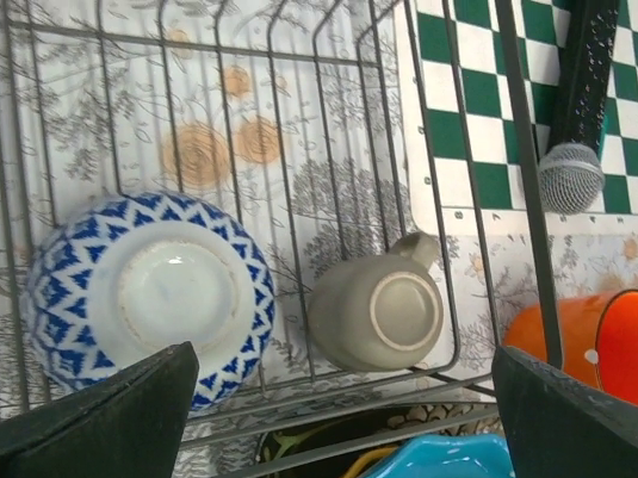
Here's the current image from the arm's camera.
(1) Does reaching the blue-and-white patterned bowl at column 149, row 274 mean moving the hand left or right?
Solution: left
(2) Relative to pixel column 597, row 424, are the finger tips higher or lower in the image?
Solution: Higher
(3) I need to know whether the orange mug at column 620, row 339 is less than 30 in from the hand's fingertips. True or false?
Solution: True
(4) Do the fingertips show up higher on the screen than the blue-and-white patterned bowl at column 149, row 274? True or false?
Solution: False
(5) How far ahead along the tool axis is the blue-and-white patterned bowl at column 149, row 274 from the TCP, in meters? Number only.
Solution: 0.053
